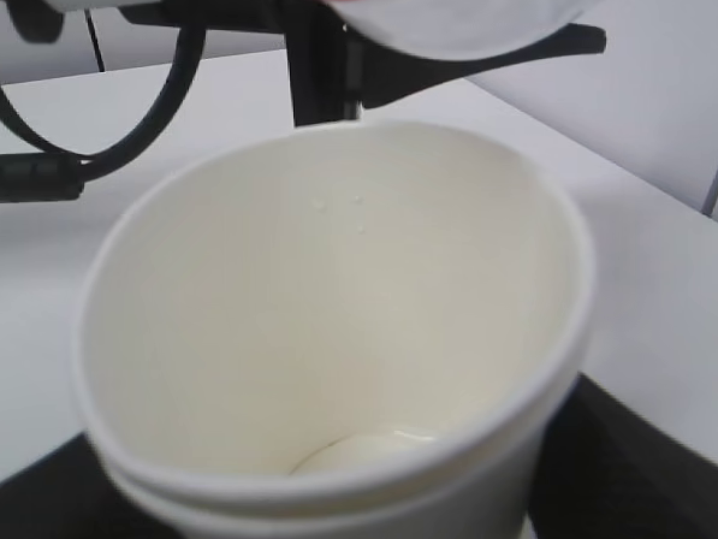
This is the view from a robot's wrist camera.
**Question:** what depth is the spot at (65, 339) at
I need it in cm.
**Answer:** Looks like 28.4 centimetres.

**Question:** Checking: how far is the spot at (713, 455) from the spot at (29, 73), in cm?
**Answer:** My estimate is 67.3 centimetres.

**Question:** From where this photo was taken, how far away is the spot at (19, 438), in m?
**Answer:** Depth: 0.238 metres.

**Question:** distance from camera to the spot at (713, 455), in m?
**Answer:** 0.219 metres, roughly.

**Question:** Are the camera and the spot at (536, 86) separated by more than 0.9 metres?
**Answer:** No.

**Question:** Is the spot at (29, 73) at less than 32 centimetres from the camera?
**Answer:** No.

